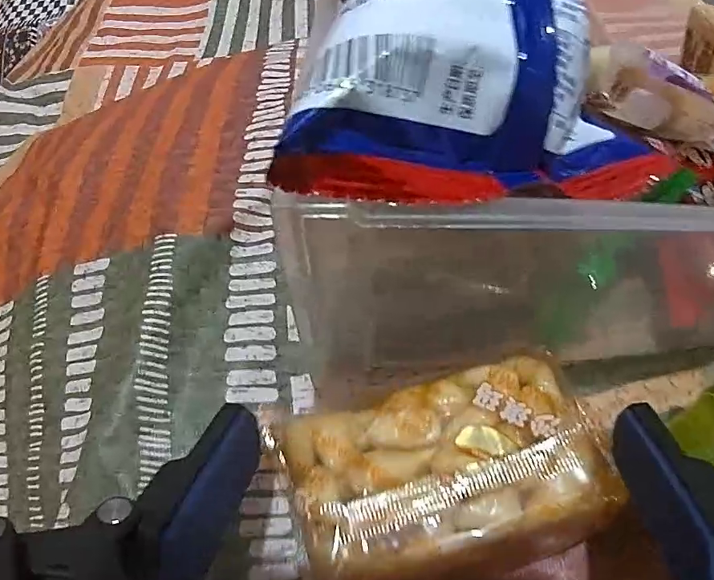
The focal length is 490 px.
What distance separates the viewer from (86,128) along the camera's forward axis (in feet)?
0.777

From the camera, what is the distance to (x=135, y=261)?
165 millimetres

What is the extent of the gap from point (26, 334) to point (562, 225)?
0.641ft

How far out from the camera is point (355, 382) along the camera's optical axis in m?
0.145

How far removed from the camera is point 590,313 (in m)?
0.115

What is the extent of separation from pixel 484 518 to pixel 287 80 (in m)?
0.215

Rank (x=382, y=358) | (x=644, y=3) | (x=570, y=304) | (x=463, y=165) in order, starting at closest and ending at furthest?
(x=463, y=165) → (x=570, y=304) → (x=382, y=358) → (x=644, y=3)

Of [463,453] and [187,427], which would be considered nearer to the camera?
[463,453]

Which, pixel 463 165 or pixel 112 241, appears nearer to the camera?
pixel 463 165

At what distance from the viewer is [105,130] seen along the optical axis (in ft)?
0.742

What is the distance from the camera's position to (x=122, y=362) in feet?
0.478

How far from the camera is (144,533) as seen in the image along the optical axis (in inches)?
2.77

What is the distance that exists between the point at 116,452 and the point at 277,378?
0.184 ft

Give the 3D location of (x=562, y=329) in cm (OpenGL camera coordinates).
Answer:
(5.4, -1.1, -12.2)

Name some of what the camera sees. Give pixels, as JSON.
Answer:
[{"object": "clear biscuit pack", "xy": [454, 472]}]

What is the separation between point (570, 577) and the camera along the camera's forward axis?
104 millimetres

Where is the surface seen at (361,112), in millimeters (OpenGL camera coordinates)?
(0, 28, -76)

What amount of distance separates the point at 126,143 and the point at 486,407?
0.200 metres
